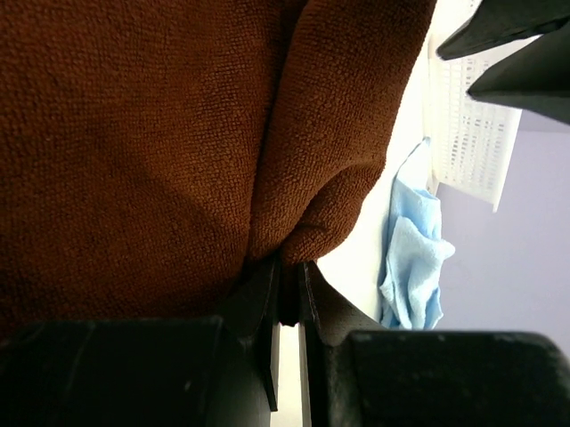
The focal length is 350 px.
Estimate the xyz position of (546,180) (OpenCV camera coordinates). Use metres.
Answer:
(0.499, -0.077, 0.679)

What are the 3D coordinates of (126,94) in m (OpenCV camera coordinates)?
(-0.038, -0.028, 0.079)

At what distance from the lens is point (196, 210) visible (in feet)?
0.340

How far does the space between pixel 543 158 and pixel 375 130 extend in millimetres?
759

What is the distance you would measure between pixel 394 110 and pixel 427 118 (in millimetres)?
404

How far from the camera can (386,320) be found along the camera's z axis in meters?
0.427

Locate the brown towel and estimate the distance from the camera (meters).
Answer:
(160, 133), 0.092 meters

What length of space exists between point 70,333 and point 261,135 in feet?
0.308

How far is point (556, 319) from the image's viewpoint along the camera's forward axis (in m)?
0.569

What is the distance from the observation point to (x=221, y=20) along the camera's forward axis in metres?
0.099

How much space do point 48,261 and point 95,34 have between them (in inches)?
1.87

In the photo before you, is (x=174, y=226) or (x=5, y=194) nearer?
(x=5, y=194)

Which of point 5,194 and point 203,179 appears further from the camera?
point 203,179

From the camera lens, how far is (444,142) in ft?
1.695

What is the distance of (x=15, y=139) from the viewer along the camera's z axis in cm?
6.2

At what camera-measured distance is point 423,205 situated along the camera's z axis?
0.356 meters

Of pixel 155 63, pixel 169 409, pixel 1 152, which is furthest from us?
pixel 155 63

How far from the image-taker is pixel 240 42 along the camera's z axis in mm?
106
